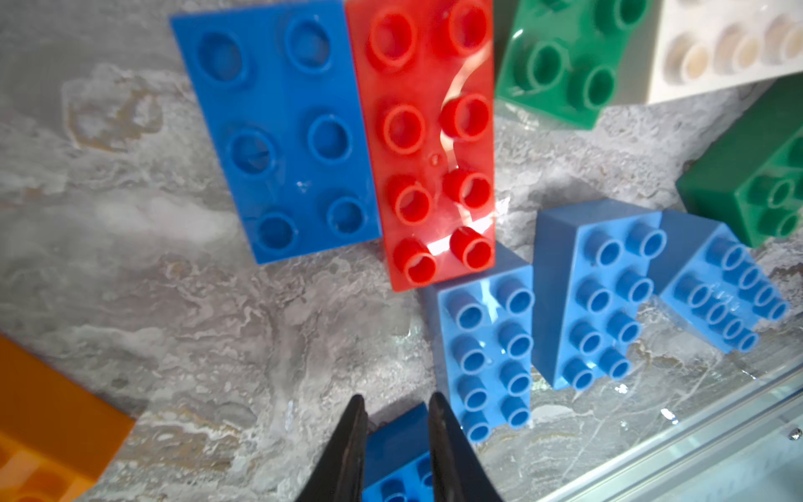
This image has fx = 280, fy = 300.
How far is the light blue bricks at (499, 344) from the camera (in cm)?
9.3
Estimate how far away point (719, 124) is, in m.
0.107
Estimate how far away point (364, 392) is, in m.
0.115
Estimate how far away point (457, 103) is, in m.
0.061
